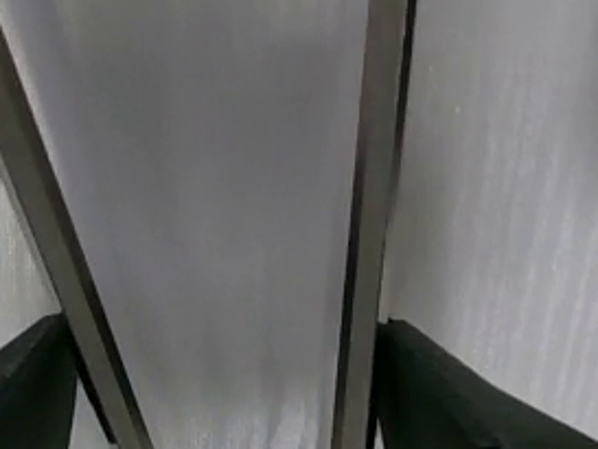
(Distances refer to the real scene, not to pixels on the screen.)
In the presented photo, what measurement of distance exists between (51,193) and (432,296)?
69mm

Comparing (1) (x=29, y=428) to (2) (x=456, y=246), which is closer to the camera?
(1) (x=29, y=428)

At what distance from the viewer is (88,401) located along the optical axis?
0.500ft

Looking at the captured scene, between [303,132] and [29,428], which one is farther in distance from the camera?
[303,132]

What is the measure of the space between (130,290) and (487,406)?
0.224 ft

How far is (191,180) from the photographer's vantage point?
0.474 ft

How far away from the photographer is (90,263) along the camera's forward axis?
146 millimetres

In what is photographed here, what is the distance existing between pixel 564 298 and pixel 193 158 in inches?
2.83

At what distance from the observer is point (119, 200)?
0.144 m

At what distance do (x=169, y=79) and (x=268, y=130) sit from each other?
0.018 meters

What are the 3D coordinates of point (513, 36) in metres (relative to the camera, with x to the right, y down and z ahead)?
(0.036, -0.031, 0.145)

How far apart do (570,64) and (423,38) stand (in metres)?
0.026

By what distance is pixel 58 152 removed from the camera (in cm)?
14.1

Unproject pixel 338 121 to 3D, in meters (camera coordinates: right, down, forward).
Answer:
(0.006, -0.017, 0.145)

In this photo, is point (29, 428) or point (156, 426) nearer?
point (29, 428)

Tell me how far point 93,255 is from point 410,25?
0.066 meters

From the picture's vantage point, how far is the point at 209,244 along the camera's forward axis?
0.148 metres

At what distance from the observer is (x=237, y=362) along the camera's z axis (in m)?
0.154

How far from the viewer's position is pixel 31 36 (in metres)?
0.135

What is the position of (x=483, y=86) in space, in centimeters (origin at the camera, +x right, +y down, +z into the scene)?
(3.1, -2.3, 14.7)

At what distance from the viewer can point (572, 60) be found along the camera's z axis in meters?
0.147
